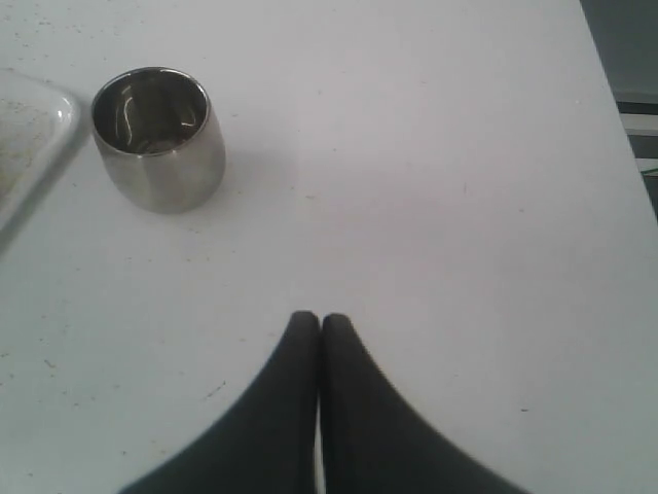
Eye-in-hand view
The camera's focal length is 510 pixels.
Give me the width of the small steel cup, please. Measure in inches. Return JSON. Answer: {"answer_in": 3.0}
